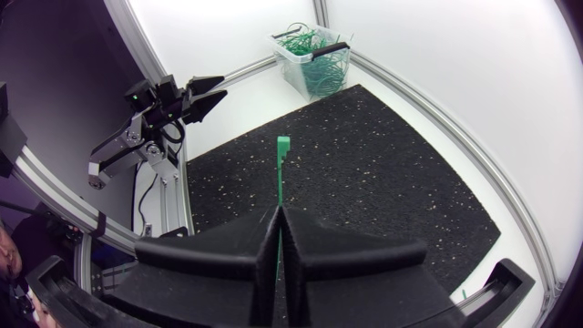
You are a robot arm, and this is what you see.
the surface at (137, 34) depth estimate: 20 inches
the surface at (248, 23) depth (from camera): 27 inches
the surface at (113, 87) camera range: 74 inches
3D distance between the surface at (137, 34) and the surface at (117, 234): 27 inches
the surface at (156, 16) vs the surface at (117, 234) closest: The surface at (117, 234)
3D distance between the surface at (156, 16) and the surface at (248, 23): 14 inches
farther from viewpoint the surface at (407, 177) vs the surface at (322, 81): The surface at (322, 81)
